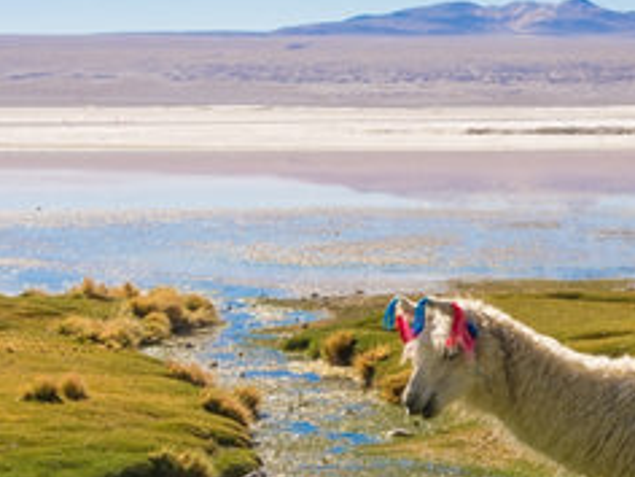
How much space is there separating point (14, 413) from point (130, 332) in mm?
9646

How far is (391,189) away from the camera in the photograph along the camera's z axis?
2684 inches

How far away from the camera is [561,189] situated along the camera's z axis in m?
67.8

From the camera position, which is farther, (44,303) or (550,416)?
(44,303)

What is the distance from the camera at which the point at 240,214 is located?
58.5m

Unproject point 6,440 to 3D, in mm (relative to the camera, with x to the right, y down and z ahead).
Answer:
(-4448, 2919, 21036)

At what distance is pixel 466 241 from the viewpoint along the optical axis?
48.6 metres

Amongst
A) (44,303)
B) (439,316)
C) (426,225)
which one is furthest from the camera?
(426,225)

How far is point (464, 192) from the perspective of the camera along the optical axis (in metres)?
66.6

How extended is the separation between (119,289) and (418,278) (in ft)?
27.9

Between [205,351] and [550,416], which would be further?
[205,351]

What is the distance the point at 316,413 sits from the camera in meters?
24.9

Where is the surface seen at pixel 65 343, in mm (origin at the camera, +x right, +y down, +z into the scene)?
(-5242, 2216, 30552)

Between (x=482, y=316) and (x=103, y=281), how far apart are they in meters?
32.7

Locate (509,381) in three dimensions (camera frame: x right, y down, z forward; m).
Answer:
(1.47, 1.09, 10.74)

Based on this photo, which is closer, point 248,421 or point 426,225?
point 248,421

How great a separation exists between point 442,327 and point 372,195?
55.4 metres

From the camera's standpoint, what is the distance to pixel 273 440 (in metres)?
23.0

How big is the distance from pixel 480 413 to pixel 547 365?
64cm

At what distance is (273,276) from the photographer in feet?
141

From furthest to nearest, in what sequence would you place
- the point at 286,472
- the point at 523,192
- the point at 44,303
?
the point at 523,192
the point at 44,303
the point at 286,472

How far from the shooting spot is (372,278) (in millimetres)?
41325

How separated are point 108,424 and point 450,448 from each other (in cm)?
527
